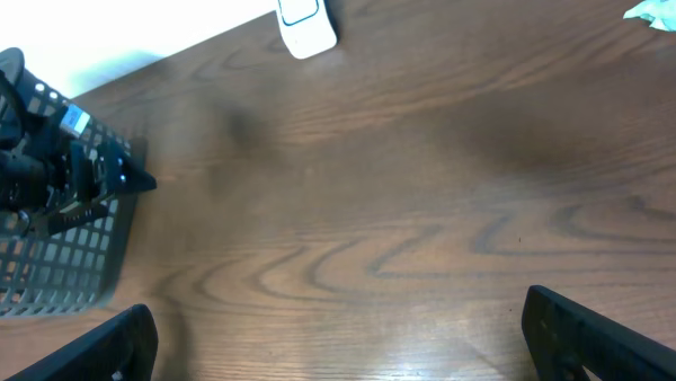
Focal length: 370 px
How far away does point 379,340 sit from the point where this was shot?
It's about 464 millimetres away.

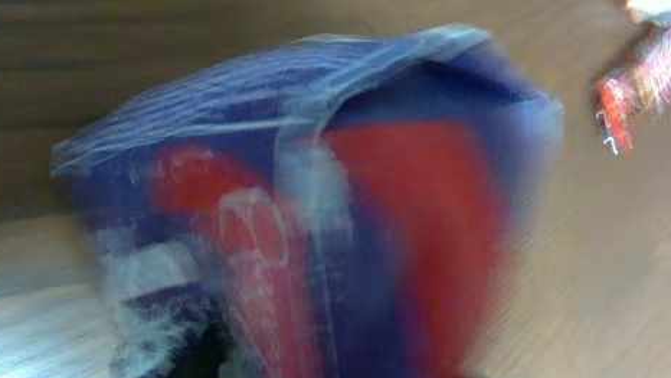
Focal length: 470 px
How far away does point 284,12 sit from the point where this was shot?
It's about 182 millimetres away.

